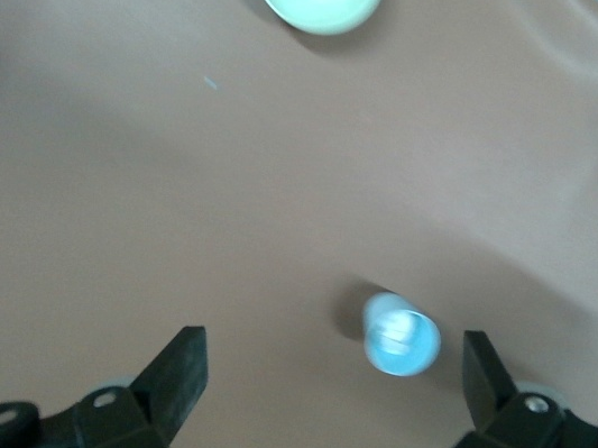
<question>Relative to the gripper, is the sky-blue cup near (402,340) on the left?</question>
<answer>no</answer>
<question>Along the approach axis only, how far from the fingertips to the sky-blue cup near (402,340) in cm? A rough figure will do.</question>
<answer>about 32 cm</answer>
